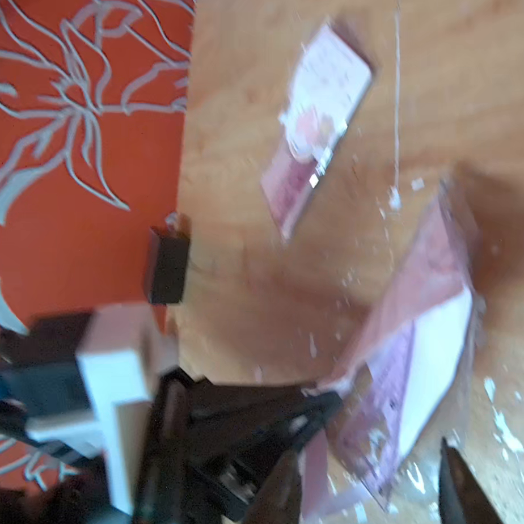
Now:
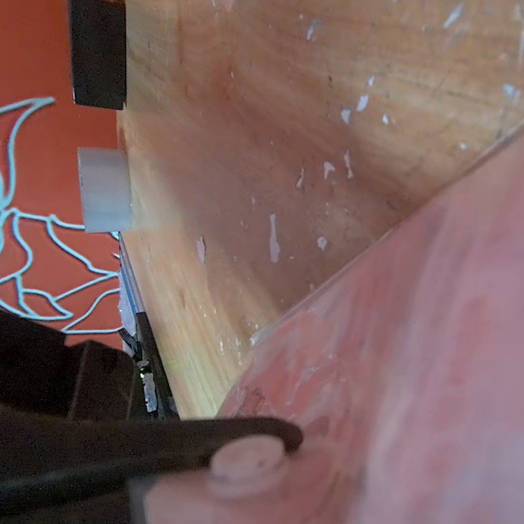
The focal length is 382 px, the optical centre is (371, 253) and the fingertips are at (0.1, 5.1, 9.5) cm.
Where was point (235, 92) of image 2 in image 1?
[286, 280]
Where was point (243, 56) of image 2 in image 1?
[291, 264]
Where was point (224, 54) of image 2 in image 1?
[279, 264]
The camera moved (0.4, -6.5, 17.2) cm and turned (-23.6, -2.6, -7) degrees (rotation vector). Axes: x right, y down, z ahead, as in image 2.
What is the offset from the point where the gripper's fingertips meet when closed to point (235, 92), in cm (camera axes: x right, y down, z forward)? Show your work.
In image 1: (286, 280)
Lens distortion: small
Without the rotation = (286, 280) rotated by (23.6, 2.6, 7) degrees = (307, 108)
Shift in x = 307 - 235 = 72 px
Pixels from centre = 307 - 371 = -64 px
Depth = (focal length * move right - pixels from centre * move ahead) / shift = (382 * 0.4 - (-64) * 17.2) / 72 = (152.8 - (-1100.8)) / 72 = 1253.6 / 72 = 17.4 cm
Right of the camera ~ -6.2 cm
Down from the camera ~ -6.9 cm
From the fingertips = (right, down, depth) - fingertips = (-6.2, -6.9, 17.4) - (0.1, 5.1, 9.5) = (-6.3, -12.0, 7.9) cm
Between the fingers? no
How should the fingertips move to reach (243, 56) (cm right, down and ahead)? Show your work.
In image 1: (291, 264)
Lens distortion: small
Without the rotation = (291, 264) rotated by (23.6, 2.6, 7) degrees = (313, 90)
Shift in x = 313 - 243 = 70 px
Pixels from centre = 313 - 371 = -58 px
Depth = (focal length * move right - pixels from centre * move ahead) / shift = (382 * 0.4 - (-58) * 17.2) / 70 = (152.8 - (-997.6)) / 70 = 1150.4 / 70 = 16.4 cm
Right of the camera ~ -5.5 cm
Down from the camera ~ -7.9 cm
From the fingertips = (right, down, depth) - fingertips = (-5.5, -7.9, 16.4) - (0.1, 5.1, 9.5) = (-5.6, -13.0, 6.9) cm
Between the fingers? no
